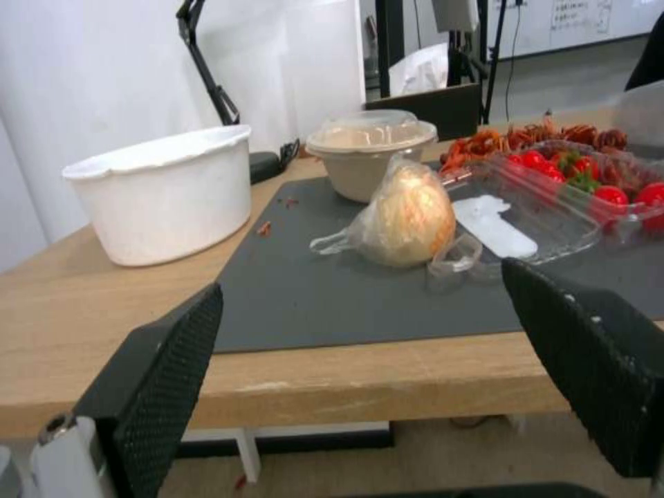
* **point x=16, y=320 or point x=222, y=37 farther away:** Point x=222, y=37.
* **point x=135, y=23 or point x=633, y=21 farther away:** Point x=633, y=21.
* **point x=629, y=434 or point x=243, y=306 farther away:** Point x=243, y=306.
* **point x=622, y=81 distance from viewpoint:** 2.436 m.
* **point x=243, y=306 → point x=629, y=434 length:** 0.260 m.
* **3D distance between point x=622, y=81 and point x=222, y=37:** 2.975 m.
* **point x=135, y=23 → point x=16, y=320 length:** 0.621 m.
